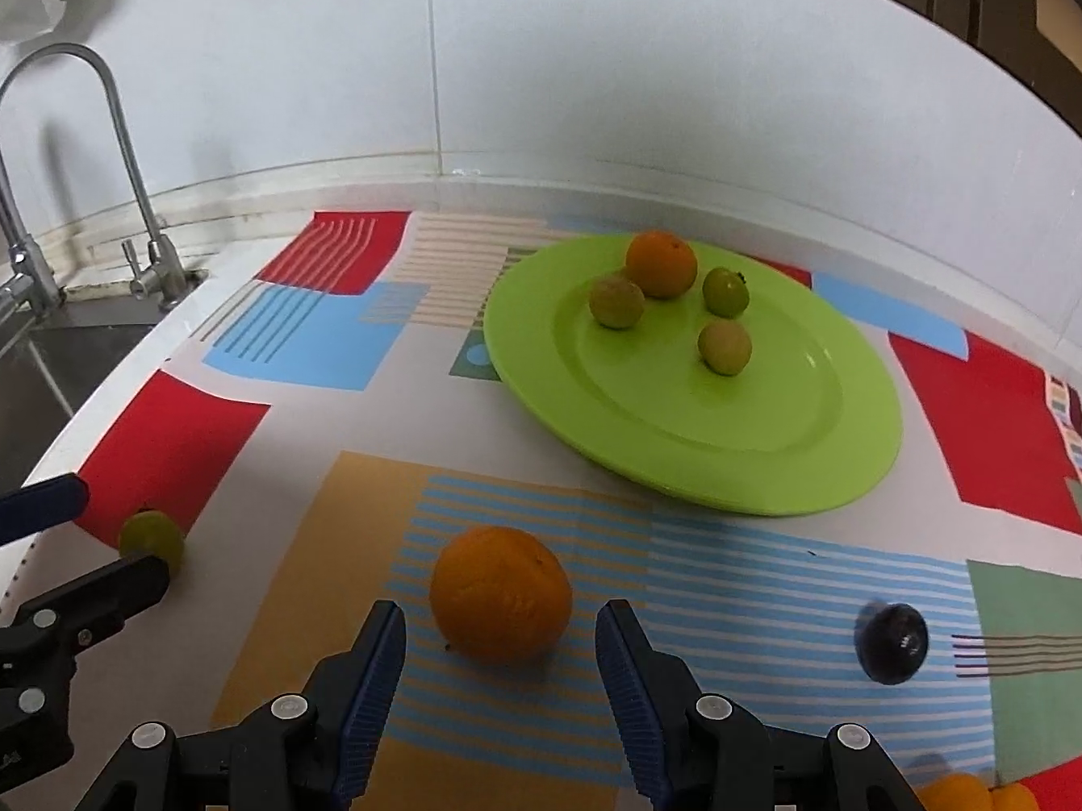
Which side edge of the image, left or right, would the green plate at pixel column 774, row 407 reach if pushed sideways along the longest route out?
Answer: Left
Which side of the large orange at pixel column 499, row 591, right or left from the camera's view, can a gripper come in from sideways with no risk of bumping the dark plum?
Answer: Left
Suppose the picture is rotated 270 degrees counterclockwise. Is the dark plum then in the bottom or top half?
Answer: Bottom
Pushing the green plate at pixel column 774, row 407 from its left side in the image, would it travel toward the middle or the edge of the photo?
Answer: The edge
